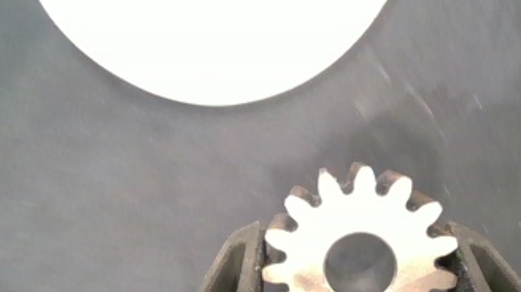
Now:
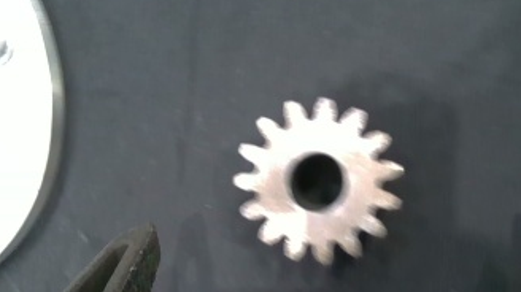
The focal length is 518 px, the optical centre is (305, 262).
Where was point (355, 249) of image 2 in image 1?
out of view
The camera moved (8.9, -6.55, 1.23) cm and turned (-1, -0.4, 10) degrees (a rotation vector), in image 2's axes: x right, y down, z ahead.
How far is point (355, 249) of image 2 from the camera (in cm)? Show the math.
In image 1: out of view, so can't triangulate
Depth ≈ 13.7 cm
